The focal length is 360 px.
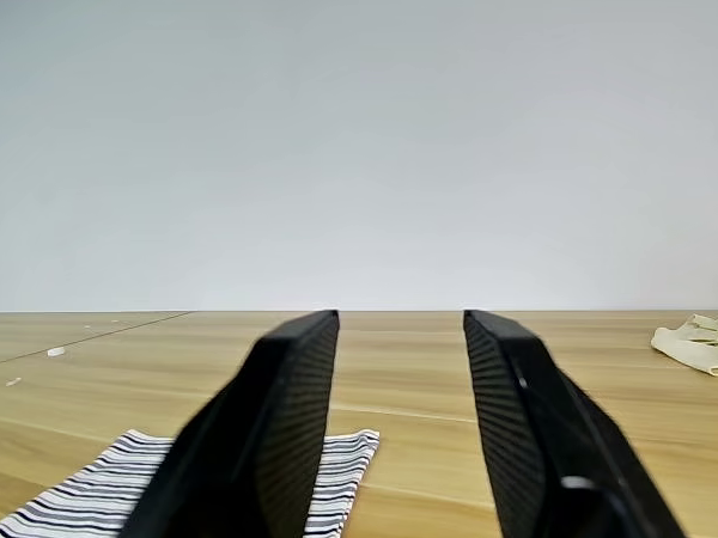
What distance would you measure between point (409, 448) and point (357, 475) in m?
0.055

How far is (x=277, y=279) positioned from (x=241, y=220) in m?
0.134

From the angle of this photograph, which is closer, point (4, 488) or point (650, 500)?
point (650, 500)

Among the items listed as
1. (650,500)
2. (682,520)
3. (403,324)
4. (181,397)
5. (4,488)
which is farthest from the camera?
(403,324)

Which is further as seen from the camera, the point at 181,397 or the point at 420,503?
the point at 181,397

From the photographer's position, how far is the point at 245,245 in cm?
74.3

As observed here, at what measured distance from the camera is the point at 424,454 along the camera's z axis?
27.8 cm

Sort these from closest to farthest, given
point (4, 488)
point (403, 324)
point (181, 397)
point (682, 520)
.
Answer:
point (682, 520) < point (4, 488) < point (181, 397) < point (403, 324)

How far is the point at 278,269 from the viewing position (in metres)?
0.736

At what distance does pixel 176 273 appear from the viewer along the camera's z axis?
0.797 m

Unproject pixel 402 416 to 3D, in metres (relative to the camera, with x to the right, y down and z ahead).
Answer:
(0.042, 0.141, 0.336)

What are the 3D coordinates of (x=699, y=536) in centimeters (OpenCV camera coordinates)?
(19.3, 15.1, 18.5)

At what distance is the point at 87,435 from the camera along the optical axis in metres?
0.343

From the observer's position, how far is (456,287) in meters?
0.659

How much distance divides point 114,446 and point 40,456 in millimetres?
65

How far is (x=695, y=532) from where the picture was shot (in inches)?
7.40

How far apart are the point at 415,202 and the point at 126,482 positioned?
1.779 ft

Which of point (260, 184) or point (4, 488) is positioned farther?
point (260, 184)

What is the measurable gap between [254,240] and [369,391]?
0.451 m

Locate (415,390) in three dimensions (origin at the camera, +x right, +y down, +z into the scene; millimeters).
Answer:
(62, 132, 386)

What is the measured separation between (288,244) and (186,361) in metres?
0.291

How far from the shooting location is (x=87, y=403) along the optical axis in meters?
0.415

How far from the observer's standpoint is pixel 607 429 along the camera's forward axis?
58 millimetres
